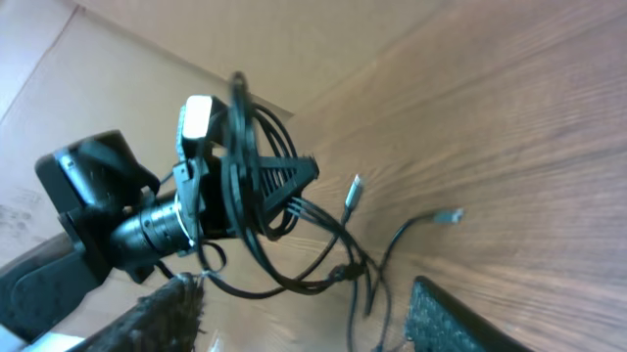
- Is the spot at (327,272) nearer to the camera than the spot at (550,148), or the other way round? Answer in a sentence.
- The closer one is the spot at (550,148).
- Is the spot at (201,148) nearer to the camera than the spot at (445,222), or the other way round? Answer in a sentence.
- The closer one is the spot at (201,148).
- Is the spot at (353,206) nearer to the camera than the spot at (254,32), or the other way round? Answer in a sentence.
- The closer one is the spot at (353,206).
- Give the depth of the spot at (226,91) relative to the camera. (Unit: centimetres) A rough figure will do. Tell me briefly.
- 101 cm from the camera.
